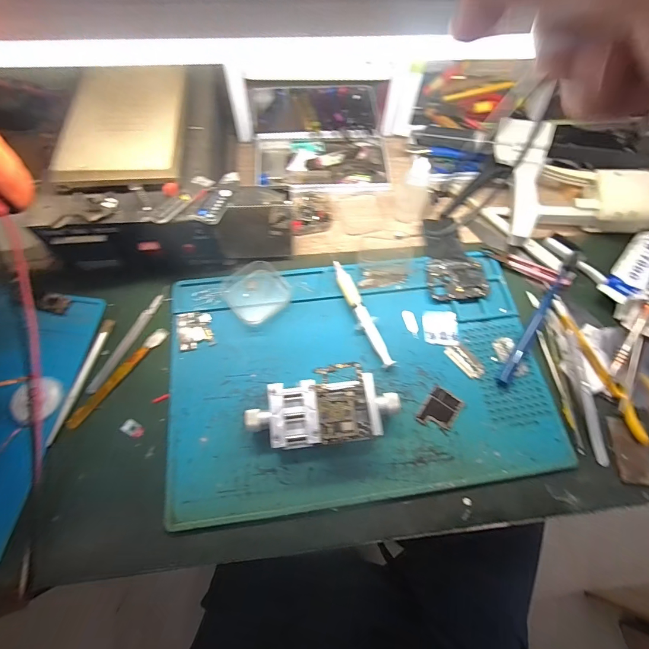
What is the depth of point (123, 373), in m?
0.35
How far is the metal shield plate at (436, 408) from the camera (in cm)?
34.7
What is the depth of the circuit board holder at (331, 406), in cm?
32.8
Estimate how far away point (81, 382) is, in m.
0.34
